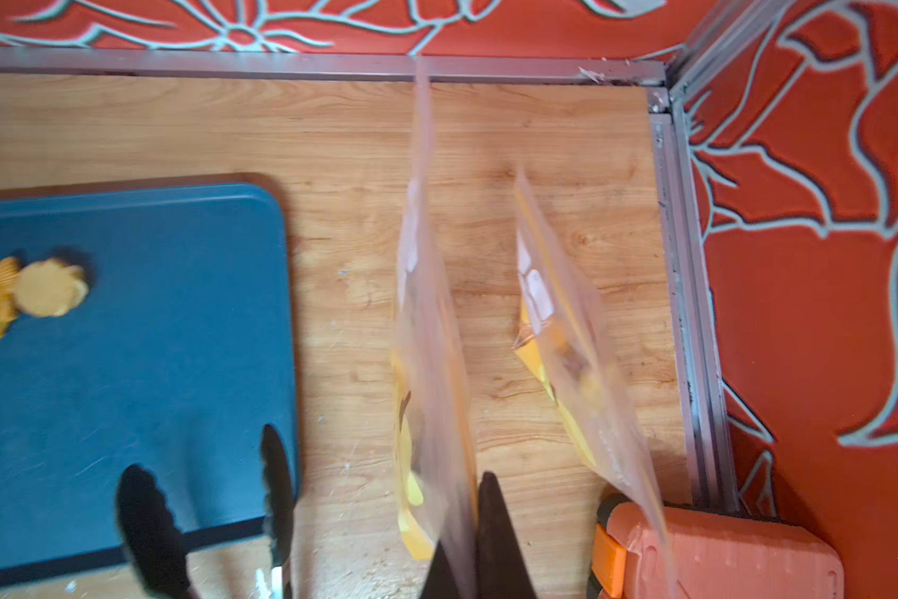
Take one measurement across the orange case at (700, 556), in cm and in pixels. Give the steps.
True span: about 19.1 cm
Endpoints: (593, 556), (837, 556)
Span in the image = 837 - 593 = 244 px
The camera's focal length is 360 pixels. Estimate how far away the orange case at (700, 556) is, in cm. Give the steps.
Distance = focal length * true span / span in the image = 360 * 19.1 / 244 = 28.2 cm
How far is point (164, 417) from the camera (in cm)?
28.9
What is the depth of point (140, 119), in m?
0.32
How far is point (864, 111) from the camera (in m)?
0.25
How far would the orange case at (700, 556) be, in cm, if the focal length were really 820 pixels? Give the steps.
Distance = focal length * true span / span in the image = 820 * 19.1 / 244 = 64.2 cm
